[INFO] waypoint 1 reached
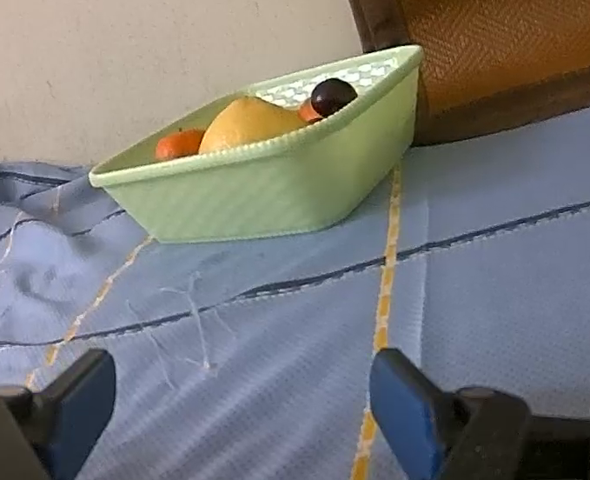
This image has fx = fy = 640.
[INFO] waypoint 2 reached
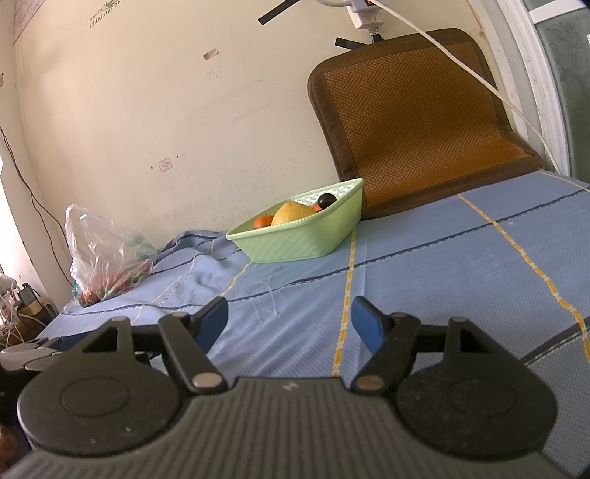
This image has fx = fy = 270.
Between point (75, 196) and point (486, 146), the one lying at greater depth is point (75, 196).
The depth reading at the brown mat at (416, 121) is 0.42m.
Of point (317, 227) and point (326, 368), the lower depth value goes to point (326, 368).
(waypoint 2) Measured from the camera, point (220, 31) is 0.43m away.
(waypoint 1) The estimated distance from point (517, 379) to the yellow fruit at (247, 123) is 0.19m.
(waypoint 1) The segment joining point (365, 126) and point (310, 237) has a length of 0.06m.
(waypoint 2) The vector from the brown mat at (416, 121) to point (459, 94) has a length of 0.11m.
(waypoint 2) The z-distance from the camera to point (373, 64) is 0.39m.
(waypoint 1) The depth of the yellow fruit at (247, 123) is 0.32m.
